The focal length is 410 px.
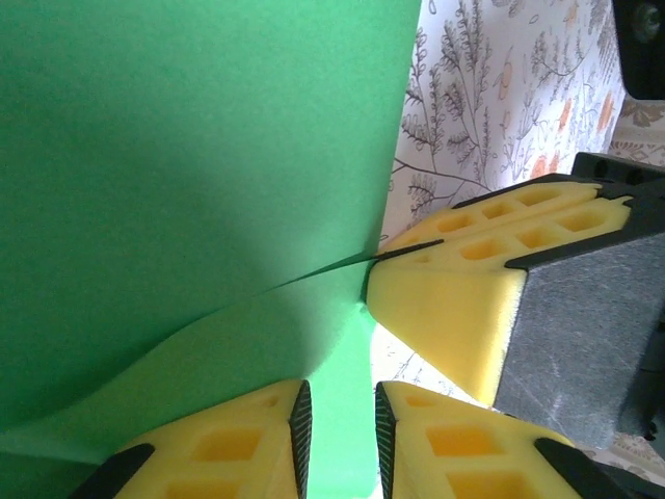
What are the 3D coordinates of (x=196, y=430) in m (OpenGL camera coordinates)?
(-0.024, -0.031, -0.069)

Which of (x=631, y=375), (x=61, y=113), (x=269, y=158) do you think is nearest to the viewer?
(x=61, y=113)

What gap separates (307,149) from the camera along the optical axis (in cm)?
7.9

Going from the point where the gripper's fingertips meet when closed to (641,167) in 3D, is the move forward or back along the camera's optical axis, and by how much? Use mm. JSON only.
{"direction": "forward", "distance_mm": 24}

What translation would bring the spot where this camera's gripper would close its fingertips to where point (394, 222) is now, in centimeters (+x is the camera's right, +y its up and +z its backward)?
(1.5, 4.2, -2.4)

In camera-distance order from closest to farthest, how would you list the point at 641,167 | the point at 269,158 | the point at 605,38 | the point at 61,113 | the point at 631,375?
the point at 61,113 → the point at 269,158 → the point at 631,375 → the point at 641,167 → the point at 605,38

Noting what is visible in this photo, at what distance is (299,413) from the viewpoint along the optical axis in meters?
0.081

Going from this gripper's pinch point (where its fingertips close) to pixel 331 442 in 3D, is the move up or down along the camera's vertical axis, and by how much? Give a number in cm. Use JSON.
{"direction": "down", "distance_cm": 2.4}

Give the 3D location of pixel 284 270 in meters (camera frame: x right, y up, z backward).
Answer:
(-0.011, -0.004, -0.084)

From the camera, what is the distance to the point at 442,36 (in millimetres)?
110

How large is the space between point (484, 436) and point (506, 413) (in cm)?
3.1

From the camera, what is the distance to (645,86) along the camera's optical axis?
0.123 metres

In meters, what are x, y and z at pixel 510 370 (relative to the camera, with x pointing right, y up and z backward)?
(0.039, -0.027, -0.091)

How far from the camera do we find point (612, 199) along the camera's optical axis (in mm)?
102

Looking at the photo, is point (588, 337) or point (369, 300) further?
point (369, 300)

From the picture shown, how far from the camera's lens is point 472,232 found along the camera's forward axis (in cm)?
10.9

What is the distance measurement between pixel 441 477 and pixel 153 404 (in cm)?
4.7

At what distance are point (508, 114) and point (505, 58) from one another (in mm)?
27

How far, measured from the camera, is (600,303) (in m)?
0.085

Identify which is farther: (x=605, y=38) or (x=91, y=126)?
(x=605, y=38)

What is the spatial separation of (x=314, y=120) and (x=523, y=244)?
5.7 cm

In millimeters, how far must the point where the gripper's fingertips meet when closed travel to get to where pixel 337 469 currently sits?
51

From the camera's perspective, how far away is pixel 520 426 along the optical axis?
0.068 m

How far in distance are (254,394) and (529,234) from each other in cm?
7.4

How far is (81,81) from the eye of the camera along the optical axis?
46 millimetres

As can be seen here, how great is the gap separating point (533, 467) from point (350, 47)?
7.9 cm

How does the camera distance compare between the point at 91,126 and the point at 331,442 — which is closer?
the point at 91,126
